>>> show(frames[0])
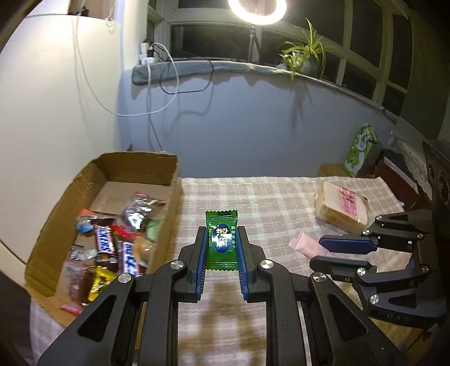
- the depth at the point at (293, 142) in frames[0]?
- 0.749 meters
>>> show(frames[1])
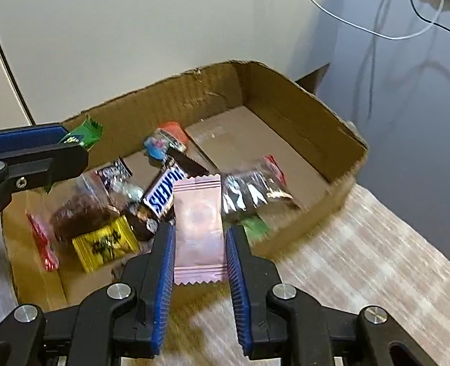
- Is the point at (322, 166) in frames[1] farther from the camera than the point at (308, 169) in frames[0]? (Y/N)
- N
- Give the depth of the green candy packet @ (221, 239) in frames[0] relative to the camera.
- 0.119 meters
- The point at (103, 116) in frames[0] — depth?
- 0.404 meters
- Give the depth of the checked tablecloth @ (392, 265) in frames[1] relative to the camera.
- 0.220 meters
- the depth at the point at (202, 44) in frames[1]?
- 0.384 meters
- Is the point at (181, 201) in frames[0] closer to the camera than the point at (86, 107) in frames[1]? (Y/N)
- Y
